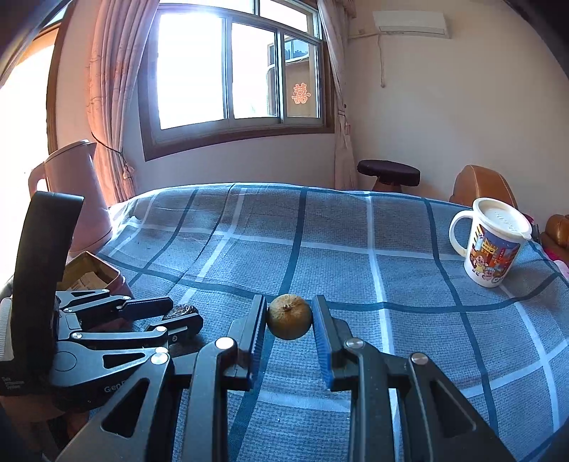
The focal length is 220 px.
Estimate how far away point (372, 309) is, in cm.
20.1
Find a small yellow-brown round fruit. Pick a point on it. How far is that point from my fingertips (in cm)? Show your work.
Where the fingertips would meet: at (288, 304), depth ~ 12.9 cm
Small yellow-brown round fruit: at (289, 316), depth ~ 10.9 cm
Forward = object depth - fingertip depth = 10.9 - 12.9 = -2.0 cm
Right of the fingertips ~ 0.0 cm
Down from the fingertips ~ 0.0 cm
Total distance = sqrt(forward**2 + right**2 + down**2) = sqrt((-2.0)**2 + 0.0**2 + 0.0**2) = 2.0 cm
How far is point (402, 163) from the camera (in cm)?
199.9
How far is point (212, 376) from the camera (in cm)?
6.0
